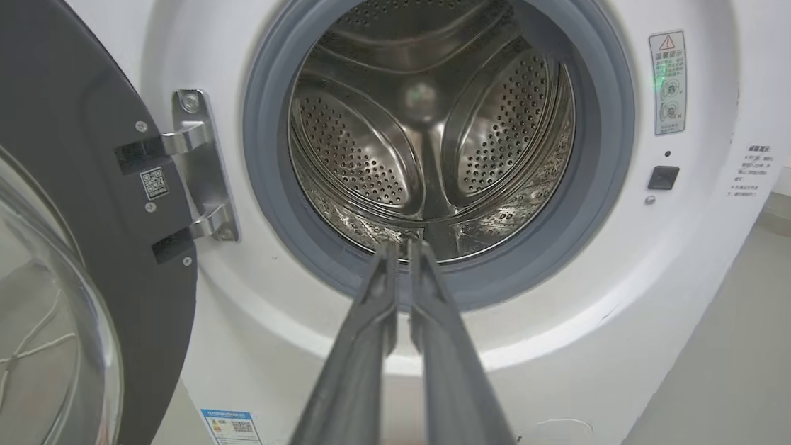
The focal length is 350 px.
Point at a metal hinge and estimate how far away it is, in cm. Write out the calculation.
Location: (190, 147)
Opposite edges: (177, 91), (211, 236)
Apparent span = sqrt((211 - 177)**2 + (236 - 91)**2) = 149 px
True span ~ 12.4 cm
Depth = focal length * true span / apparent span = 350 * 12.4 / 149 = 29.1 cm
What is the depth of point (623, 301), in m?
0.366
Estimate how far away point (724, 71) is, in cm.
25.8
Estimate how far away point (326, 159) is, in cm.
71.9
